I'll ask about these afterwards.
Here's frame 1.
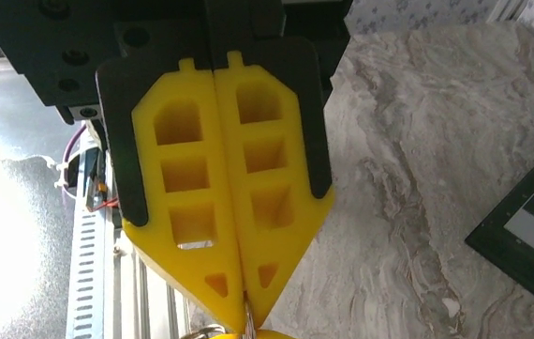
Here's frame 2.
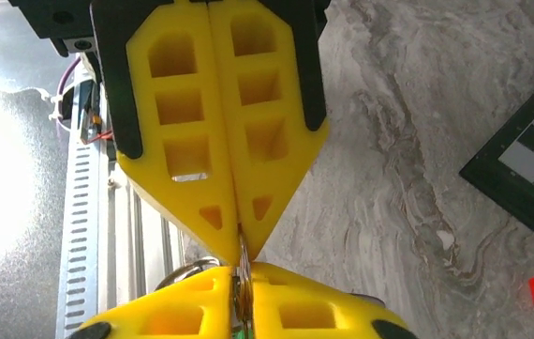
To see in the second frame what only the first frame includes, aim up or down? Up
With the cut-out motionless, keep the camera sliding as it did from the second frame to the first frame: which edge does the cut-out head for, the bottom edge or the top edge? The bottom edge
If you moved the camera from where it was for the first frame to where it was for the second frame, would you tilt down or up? Down
